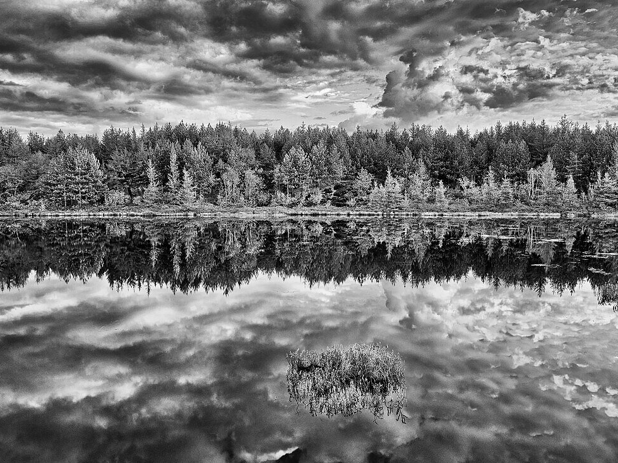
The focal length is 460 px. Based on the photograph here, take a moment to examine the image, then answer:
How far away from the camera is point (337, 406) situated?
26.8 ft

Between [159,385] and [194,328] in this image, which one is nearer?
[159,385]

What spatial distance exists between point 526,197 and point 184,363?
246ft

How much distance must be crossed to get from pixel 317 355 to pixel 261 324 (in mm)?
3976

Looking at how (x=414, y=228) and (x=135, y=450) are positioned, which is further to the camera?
(x=414, y=228)

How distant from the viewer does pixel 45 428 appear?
7.84 metres

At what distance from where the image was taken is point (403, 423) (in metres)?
7.53

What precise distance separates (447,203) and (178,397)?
70.4 m

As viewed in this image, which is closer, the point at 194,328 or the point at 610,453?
the point at 610,453

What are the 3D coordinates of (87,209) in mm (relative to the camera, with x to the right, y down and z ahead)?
(-37330, -3658, 78516)

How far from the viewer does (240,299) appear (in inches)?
669

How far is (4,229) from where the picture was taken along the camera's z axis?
48.5 metres

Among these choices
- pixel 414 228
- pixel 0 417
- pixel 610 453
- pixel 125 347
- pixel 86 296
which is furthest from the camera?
pixel 414 228

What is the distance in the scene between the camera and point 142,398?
8.84 m

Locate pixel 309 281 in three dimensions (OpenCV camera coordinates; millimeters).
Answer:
(8, 2231, 20588)

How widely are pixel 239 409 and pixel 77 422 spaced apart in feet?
8.99

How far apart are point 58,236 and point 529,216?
61122mm

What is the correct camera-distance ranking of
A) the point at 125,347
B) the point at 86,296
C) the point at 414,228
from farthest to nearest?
1. the point at 414,228
2. the point at 86,296
3. the point at 125,347

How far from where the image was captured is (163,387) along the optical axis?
366 inches

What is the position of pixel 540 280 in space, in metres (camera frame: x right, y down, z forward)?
(9.99, 2.11, 19.43)

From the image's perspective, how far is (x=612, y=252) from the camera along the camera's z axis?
90.0 ft

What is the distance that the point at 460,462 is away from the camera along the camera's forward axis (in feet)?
21.3

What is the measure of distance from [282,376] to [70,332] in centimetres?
723
